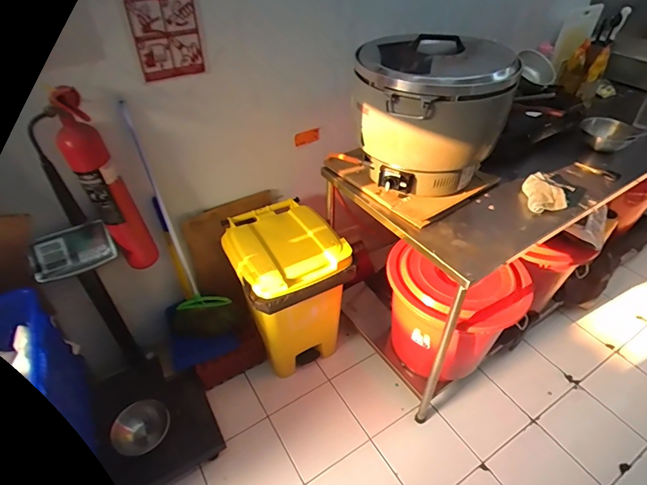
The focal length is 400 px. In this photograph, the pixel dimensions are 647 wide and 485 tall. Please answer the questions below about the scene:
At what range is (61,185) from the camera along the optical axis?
1.080 meters

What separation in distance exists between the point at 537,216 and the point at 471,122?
0.403 metres

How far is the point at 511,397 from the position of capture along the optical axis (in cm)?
168.3

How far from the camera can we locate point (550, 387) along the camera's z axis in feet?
5.605

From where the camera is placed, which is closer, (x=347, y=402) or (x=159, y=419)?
(x=159, y=419)

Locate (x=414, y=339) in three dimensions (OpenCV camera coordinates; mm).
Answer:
(327, 350, 1446)

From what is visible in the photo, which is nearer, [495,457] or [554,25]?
[495,457]

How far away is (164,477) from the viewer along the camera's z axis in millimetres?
1339

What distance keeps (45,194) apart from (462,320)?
1260 millimetres

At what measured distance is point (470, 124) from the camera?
1080 millimetres

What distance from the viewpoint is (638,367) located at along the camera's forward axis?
5.789ft

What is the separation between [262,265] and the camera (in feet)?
4.366

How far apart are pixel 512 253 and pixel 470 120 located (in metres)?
0.390

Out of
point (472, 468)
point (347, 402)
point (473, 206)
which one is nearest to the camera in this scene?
point (473, 206)

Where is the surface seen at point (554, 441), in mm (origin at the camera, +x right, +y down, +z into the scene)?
(898, 774, 1564)

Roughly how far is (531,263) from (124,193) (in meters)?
1.425

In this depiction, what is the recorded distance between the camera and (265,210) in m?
1.617

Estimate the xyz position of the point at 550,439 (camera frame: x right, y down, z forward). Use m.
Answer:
(0.887, 0.771, 1.569)

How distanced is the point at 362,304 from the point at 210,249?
875 mm

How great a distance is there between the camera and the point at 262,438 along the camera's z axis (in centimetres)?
153.6

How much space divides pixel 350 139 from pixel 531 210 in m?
0.801

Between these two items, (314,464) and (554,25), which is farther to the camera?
(554,25)

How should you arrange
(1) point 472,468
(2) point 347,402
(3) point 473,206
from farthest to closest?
(2) point 347,402 > (1) point 472,468 > (3) point 473,206
